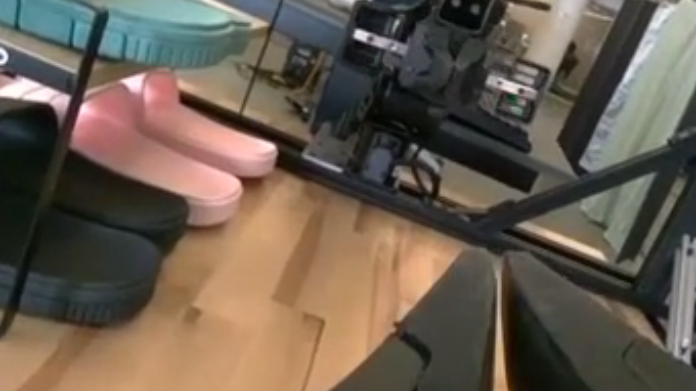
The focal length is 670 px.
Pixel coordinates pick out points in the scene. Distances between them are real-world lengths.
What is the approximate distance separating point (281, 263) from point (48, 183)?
0.237 metres

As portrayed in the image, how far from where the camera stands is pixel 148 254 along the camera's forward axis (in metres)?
0.449

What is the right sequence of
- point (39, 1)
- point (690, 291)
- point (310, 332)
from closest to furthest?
point (39, 1), point (310, 332), point (690, 291)

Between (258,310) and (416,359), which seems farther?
(258,310)

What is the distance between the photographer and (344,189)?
30.73 inches

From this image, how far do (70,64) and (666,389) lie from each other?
0.338 meters

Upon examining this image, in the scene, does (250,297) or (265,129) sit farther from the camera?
(265,129)

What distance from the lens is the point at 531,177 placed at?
3.463ft

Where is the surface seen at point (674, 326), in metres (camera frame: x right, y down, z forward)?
(0.369, 0.149, 0.712)

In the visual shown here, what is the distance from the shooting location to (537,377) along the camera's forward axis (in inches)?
3.10

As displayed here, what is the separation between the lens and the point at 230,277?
0.516m

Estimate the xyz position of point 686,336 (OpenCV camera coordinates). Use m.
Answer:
(0.376, 0.158, 0.699)

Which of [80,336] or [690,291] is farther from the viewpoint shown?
[690,291]

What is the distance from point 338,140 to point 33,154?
0.385 m

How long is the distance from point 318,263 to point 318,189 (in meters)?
0.179

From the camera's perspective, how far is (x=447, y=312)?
0.264 feet

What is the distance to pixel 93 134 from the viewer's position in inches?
23.27

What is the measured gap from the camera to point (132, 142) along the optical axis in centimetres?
61.6

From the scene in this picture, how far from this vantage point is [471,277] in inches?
3.61

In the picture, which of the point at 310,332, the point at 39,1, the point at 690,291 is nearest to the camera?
the point at 39,1

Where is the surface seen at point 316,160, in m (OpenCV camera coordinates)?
(-0.034, -0.041, 0.788)

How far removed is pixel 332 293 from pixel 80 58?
0.282 meters

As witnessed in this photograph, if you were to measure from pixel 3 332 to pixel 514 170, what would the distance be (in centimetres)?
82.0
